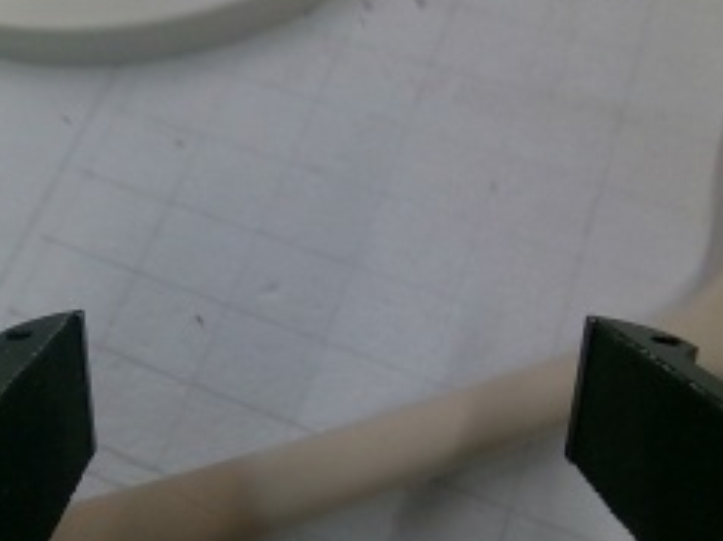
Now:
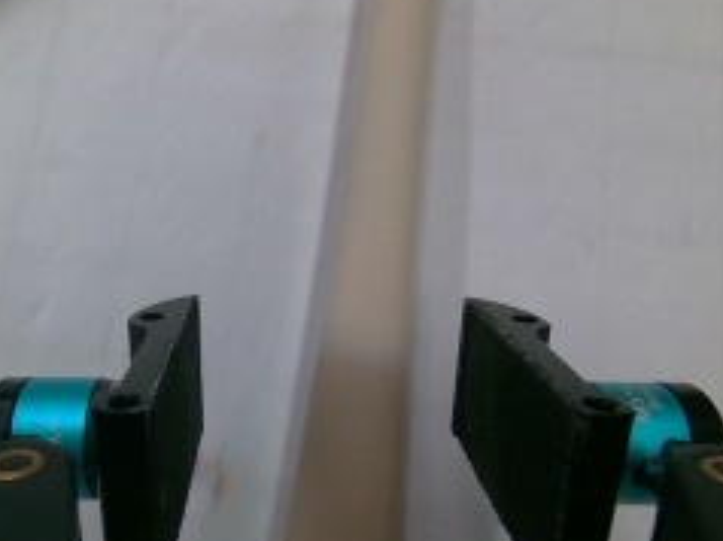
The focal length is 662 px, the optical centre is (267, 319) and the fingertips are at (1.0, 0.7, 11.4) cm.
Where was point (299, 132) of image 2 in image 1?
[530, 187]
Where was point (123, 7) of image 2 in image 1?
[392, 56]
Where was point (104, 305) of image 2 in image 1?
[330, 299]
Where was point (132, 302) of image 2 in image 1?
[355, 301]
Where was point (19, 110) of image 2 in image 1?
[289, 122]
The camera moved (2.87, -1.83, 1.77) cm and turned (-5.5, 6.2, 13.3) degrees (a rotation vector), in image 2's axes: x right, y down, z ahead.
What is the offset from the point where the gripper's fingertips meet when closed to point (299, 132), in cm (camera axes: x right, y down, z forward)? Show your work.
Same point in image 1: (530, 187)
Lens distortion: small
Corrected for the turn = (530, 187) rotated by (5.5, -6.2, -13.3) degrees = (413, 77)
Parallax in x = 413 - 299 = 114 px
Pixels from centre = 413 - 267 = 146 px
Depth = (focal length * move right - pixels from centre * move ahead) / parallax = (662 * 2.87 - 146 * 1.77) / 114 = (1899.94 - 258.42) / 114 = 1641.52 / 114 = 14.4 cm
Right of the camera = (x - centre x) * depth / focal length = (299 - 267) * 14.4 / 662 = 0.7 cm
Down from the camera = (y - centre y) * depth / focal length = (132 - 319) * 14.4 / 662 = -4.1 cm
Offset = (right, down, depth) - fingertips = (0.7, -4.1, 14.4) - (1.0, 0.7, 11.4) = (-0.3, -4.8, 3.0) cm
Is that point where the fingertips would close? no
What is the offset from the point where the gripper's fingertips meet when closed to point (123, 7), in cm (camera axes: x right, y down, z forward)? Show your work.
Same point in image 1: (392, 56)
Lens distortion: small
Corrected for the turn = (392, 56) rotated by (5.5, -6.2, -13.3) degrees = (250, -32)
Parallax in x = 250 - 123 = 127 px
Pixels from centre = 250 - 267 = -17 px
Depth = (focal length * move right - pixels from centre * move ahead) / parallax = (662 * 2.87 - (-17) * 1.77) / 127 = (1899.94 - (-30.09)) / 127 = 1930.03 / 127 = 15.2 cm
Right of the camera = (x - centre x) * depth / focal length = (123 - 267) * 15.2 / 662 = -3.3 cm
Down from the camera = (y - centre y) * depth / focal length = (7 - 319) * 15.2 / 662 = -7.2 cm
Offset = (right, down, depth) - fingertips = (-3.3, -7.2, 15.2) - (1.0, 0.7, 11.4) = (-4.3, -7.9, 3.8) cm
Is that point where the fingertips would close? no
